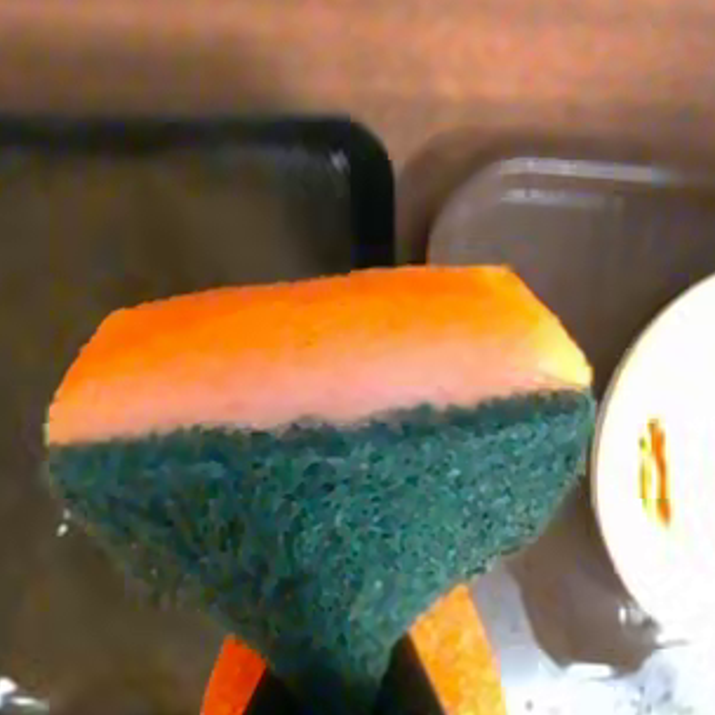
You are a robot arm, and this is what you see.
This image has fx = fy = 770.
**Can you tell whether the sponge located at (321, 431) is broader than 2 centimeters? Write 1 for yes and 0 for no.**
1

